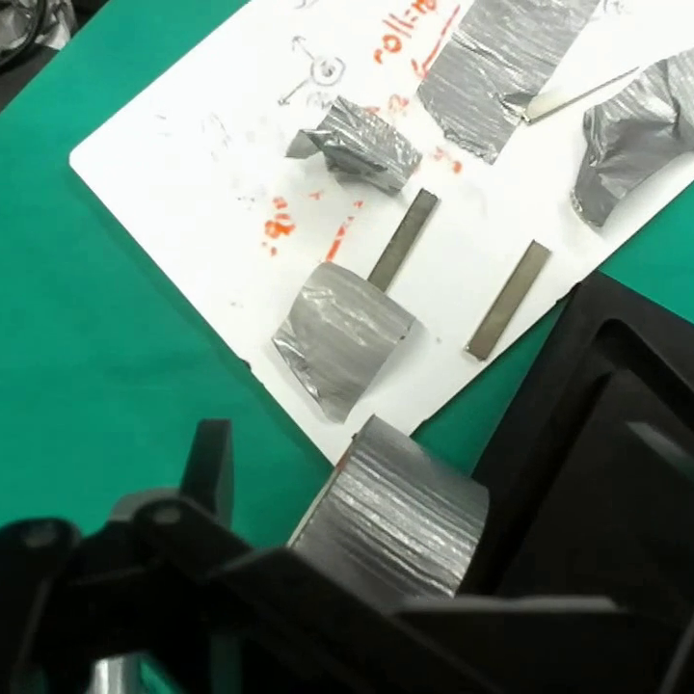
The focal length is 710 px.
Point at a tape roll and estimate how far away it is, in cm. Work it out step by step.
Pixel: (388, 531)
Edges: (328, 481), (467, 570)
Apparent span = √((467 - 328)² + (570 - 481)²) = 165 px
Actual span ≈ 5.1 cm
Depth = focal length · actual span / apparent span = 710 · 5.1 / 165 = 21.9 cm
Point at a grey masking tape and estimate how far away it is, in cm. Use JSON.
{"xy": [688, 104], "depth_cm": 32.1}
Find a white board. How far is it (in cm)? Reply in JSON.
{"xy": [183, 165], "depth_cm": 33.3}
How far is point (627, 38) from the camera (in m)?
0.327
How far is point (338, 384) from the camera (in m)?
0.312
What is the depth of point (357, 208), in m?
0.325
